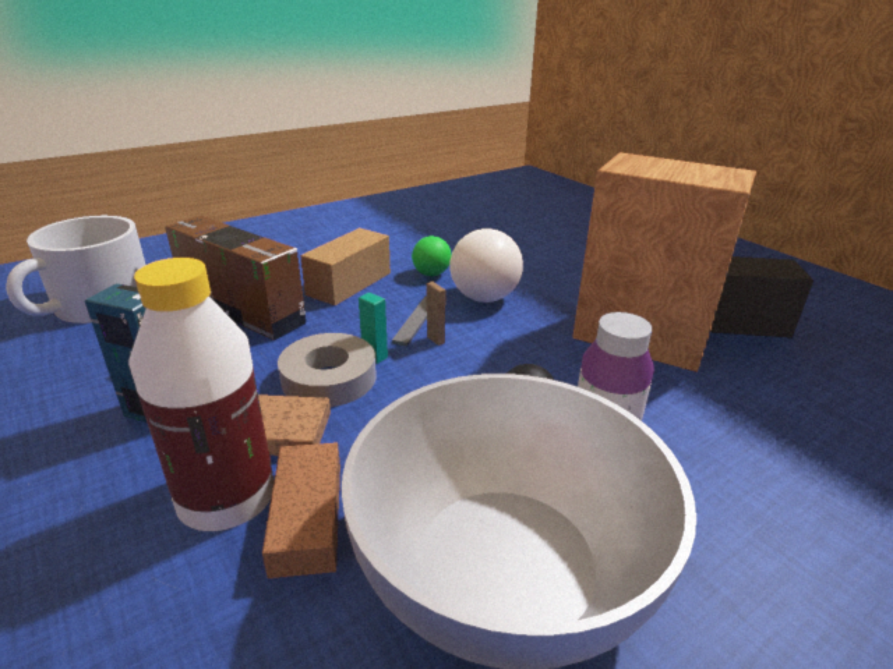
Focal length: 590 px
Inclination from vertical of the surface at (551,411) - 11°
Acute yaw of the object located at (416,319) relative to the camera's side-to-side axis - 73°
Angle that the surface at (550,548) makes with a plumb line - 90°
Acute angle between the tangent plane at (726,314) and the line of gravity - 0°
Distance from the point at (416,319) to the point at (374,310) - 0.08 m
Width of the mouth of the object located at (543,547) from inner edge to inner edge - 0.15 m
